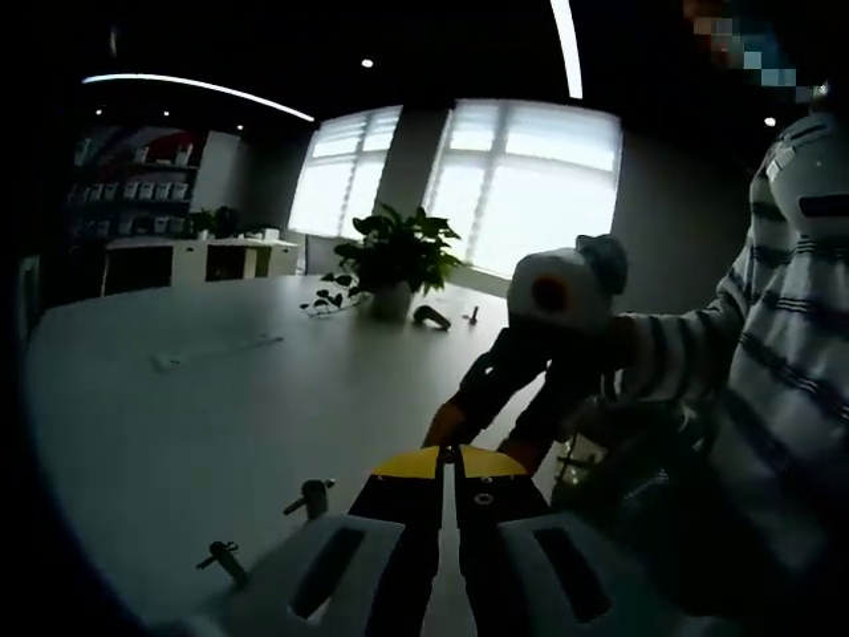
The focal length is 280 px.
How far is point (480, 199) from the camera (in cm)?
241.0
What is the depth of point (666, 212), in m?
1.69
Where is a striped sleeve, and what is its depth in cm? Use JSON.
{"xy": [685, 351], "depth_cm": 20.8}
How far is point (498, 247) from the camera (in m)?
2.42
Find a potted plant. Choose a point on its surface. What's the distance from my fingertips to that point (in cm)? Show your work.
Where the fingertips would meet: at (452, 455), depth ≈ 11.6 cm
Potted plant: at (399, 259), depth ≈ 82.8 cm
Ahead = object depth - fingertip depth = 82.8 - 11.6 = 71.2 cm
Right of the fingertips ≈ -13.7 cm
Down from the fingertips ≈ -25.5 cm
Straight-line distance = √(ahead² + right² + down²) = √(71.2² + (-13.7)² + (-25.5)²) = 76.9 cm
